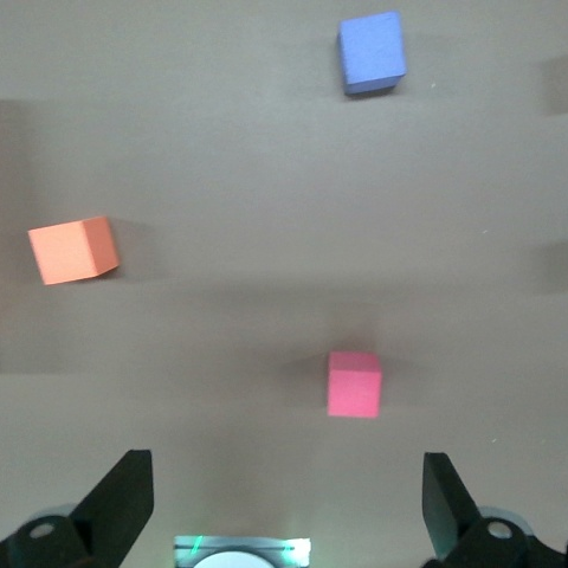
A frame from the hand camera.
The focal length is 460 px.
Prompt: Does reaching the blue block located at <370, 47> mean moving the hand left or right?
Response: right

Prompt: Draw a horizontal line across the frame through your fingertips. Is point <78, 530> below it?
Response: yes

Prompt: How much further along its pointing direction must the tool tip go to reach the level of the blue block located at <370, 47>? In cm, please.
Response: 31.0

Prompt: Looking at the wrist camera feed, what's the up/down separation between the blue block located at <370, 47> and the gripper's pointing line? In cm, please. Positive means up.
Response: 27.3

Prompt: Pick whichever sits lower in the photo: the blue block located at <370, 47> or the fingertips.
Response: the fingertips

